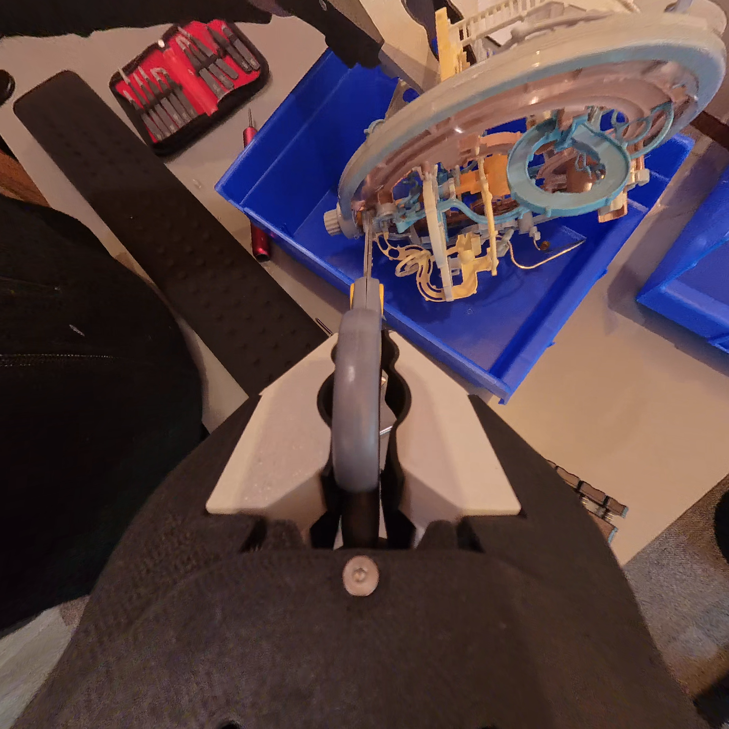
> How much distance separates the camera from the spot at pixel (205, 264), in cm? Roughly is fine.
34
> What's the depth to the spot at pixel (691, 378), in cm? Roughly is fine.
27
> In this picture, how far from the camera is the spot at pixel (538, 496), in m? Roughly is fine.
0.07
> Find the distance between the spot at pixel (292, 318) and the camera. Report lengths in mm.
319
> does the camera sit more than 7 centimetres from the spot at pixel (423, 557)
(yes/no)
No.
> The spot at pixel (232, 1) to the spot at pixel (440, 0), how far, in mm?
149
